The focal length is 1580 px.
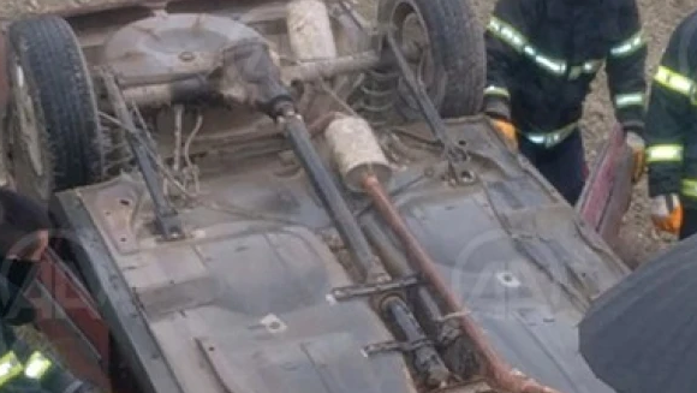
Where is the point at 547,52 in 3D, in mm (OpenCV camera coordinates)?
(791, -574, 6257)

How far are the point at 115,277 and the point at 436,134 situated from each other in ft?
4.47

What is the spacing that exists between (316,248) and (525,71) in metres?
1.66

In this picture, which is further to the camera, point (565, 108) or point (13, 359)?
point (565, 108)

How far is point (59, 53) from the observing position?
5.32 meters

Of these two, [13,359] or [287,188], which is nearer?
[13,359]

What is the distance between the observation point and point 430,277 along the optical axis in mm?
4850

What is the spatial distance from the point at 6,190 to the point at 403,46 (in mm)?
2315

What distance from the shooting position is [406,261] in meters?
5.03

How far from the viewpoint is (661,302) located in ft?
10.5

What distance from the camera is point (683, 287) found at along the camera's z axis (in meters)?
3.18

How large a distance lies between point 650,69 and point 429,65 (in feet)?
9.14

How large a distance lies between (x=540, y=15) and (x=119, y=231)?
2033 millimetres

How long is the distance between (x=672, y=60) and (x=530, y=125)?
1.01 m

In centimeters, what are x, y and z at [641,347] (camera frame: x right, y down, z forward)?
(59, 30, 314)

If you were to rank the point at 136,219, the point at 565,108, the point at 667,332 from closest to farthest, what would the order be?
the point at 667,332, the point at 136,219, the point at 565,108

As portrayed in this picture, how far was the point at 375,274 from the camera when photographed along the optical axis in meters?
4.93

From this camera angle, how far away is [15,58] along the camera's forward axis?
552 cm

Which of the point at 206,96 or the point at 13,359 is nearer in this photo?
the point at 13,359

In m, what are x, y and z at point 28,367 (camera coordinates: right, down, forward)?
(-0.89, 0.48, 4.45)

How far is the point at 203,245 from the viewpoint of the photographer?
5.06 metres

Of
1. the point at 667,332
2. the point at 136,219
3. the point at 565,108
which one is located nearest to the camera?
the point at 667,332

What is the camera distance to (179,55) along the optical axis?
578 cm
